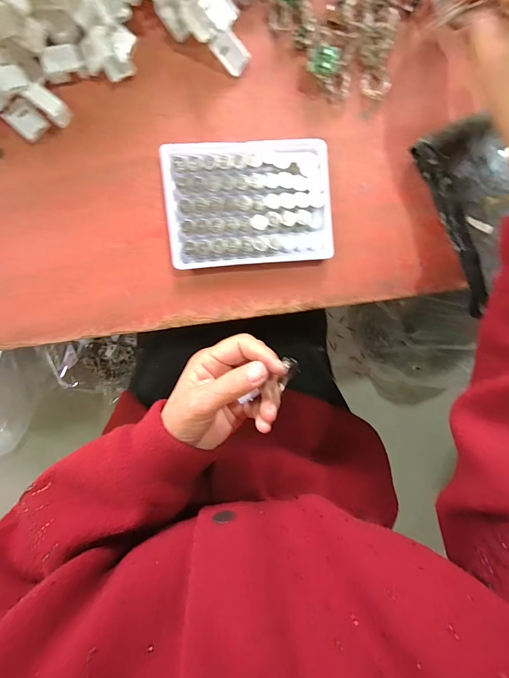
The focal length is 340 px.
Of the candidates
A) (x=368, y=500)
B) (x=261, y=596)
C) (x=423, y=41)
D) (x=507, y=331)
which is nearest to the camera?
(x=261, y=596)

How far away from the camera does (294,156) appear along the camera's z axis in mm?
269

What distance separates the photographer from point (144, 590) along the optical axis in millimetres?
219

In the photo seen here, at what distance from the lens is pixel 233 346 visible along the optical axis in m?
0.266

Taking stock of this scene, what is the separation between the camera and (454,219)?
0.294 meters

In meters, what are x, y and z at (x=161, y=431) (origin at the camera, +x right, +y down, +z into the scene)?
(-0.072, 0.072, 0.261)

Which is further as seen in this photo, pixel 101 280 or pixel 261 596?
pixel 101 280

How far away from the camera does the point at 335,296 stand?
295mm

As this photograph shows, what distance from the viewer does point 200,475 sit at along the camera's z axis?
1.197 ft

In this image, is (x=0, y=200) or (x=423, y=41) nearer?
(x=0, y=200)

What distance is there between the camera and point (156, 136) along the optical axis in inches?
10.51

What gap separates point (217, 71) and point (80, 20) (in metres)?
0.098

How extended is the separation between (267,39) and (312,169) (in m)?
0.109

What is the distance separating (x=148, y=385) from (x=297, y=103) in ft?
0.962

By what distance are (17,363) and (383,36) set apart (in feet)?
2.388

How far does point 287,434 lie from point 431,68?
0.379 m

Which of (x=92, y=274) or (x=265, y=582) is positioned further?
(x=92, y=274)

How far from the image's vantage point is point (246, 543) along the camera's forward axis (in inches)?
9.97

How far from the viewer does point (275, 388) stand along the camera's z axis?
0.260 metres

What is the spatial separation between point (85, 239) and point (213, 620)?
27.5 cm

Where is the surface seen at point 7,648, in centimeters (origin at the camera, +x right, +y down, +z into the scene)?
(-13.6, 17.0, 18.4)

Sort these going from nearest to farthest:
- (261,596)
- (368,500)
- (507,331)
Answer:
(261,596) → (507,331) → (368,500)

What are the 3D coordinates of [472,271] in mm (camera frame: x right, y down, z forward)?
(197, -61, 303)
